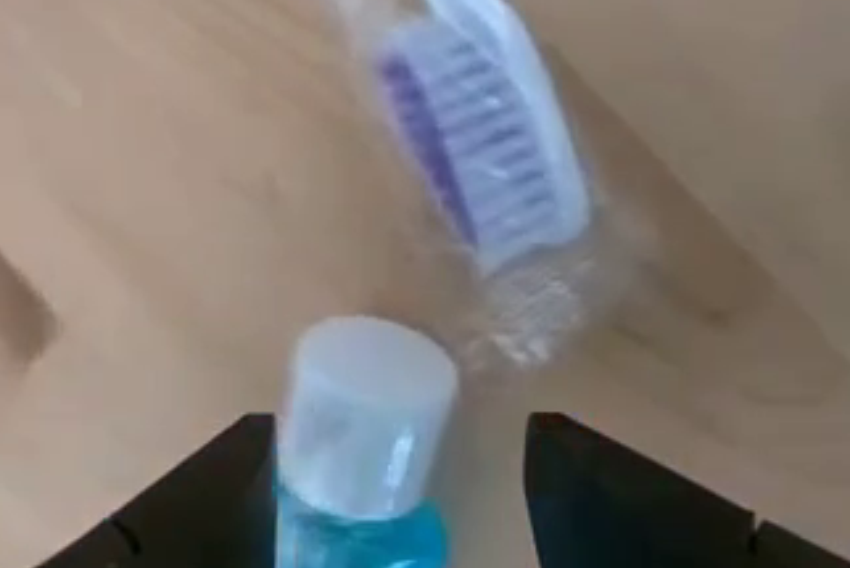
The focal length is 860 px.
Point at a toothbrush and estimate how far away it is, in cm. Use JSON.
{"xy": [457, 62], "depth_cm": 11.6}
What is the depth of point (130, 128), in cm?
15.0
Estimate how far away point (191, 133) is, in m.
0.14
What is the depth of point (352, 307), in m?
0.14
